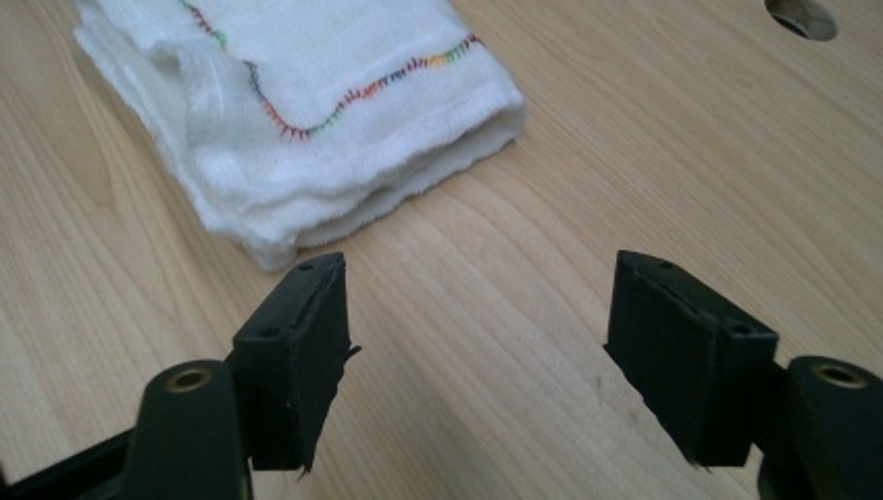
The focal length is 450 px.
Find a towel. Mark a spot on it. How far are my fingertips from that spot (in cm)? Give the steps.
Where the fingertips would meet: at (476, 276), depth ~ 11.2 cm
Towel: at (313, 105), depth ~ 16.6 cm
Forward = object depth - fingertip depth = 16.6 - 11.2 = 5.4 cm
Right of the fingertips ~ -5.6 cm
Down from the fingertips ~ -6.0 cm
Distance = sqrt(forward**2 + right**2 + down**2) = sqrt(5.4**2 + (-5.6)**2 + (-6.0)**2) = 9.8 cm
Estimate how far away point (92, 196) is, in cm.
16.3
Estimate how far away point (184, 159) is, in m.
0.155
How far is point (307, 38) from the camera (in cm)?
17.6
